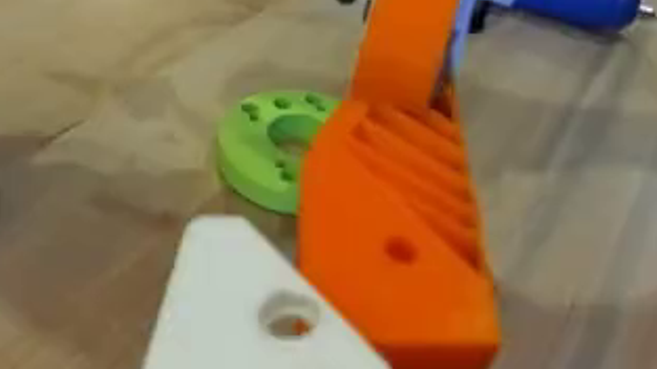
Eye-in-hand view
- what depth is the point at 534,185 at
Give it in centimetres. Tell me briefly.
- From the lens, the point at 534,185 is about 45.0 centimetres away.
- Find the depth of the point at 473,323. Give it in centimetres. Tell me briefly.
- The camera is separated from the point at 473,323 by 10.7 centimetres.
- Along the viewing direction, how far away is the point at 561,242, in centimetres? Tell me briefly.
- Along the camera's viewing axis, the point at 561,242 is 41.7 centimetres out.
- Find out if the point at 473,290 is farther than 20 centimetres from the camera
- No
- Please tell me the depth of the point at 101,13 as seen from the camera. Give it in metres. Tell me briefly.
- The camera sees the point at 101,13 at a depth of 0.513 metres.
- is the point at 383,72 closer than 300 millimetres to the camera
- Yes
